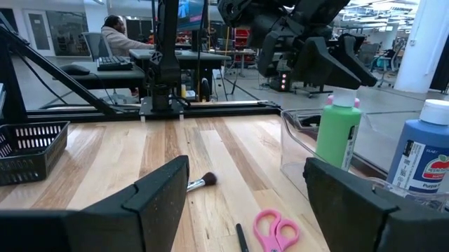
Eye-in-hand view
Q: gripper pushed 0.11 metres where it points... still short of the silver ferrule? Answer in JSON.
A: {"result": true}
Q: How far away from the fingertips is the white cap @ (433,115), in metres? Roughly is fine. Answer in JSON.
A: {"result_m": 0.26}
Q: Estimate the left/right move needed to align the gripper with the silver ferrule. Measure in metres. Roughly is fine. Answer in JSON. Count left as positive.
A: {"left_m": 0.05}
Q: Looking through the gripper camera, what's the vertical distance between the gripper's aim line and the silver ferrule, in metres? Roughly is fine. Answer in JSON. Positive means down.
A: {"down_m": 0.16}
